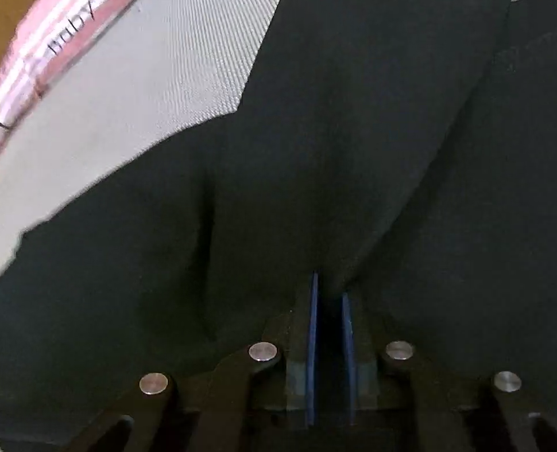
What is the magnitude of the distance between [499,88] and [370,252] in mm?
91

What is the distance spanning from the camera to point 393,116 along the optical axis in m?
0.14

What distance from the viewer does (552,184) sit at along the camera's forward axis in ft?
0.34

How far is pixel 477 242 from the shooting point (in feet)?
0.38

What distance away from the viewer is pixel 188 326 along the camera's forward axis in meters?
0.17

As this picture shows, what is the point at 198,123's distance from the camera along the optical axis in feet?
0.64

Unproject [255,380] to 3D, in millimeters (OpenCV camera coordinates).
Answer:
(-6, 37, 79)

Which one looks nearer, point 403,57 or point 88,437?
point 88,437

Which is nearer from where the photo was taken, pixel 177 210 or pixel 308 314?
pixel 308 314

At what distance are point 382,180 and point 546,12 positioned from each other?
124mm

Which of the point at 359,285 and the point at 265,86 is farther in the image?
the point at 265,86

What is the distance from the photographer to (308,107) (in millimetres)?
157

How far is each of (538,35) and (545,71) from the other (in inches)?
0.87

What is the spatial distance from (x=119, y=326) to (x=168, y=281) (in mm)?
46

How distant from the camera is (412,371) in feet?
0.24

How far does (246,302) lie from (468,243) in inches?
3.69

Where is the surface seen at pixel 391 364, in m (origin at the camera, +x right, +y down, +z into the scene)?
(0.026, 0.034, 0.078)

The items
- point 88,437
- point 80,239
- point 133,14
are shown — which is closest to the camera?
point 88,437

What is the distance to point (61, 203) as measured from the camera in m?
0.28

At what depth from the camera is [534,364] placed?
0.306 ft

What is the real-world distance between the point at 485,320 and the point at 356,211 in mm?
65

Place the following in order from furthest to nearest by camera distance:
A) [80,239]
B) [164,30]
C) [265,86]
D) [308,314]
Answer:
[164,30], [80,239], [265,86], [308,314]

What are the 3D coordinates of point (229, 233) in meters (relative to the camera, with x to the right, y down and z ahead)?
(-0.022, 0.003, 0.161)
